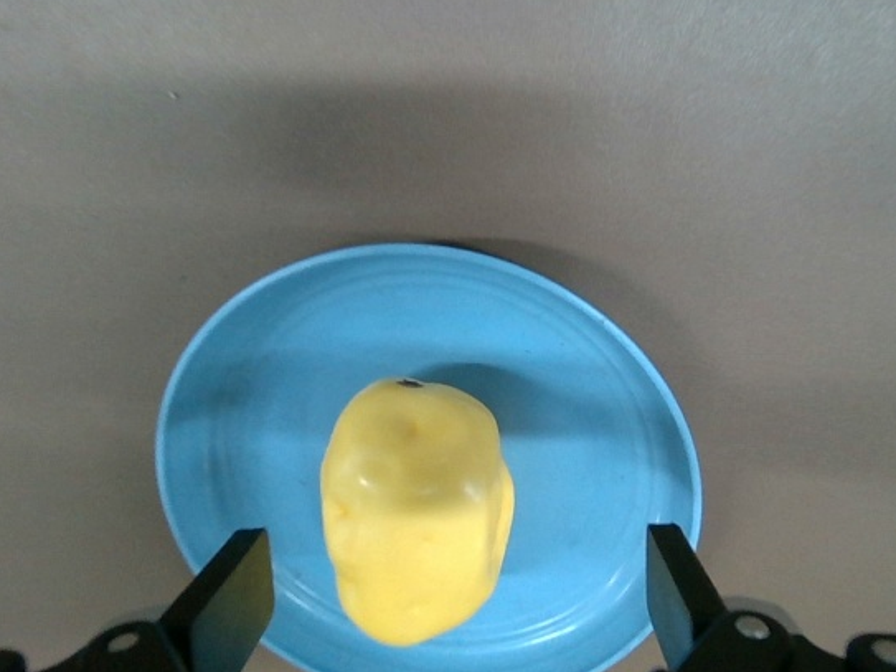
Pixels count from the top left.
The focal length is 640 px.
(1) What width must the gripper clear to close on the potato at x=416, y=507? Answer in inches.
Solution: 2.5 inches
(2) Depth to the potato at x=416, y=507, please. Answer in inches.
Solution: 7.8 inches
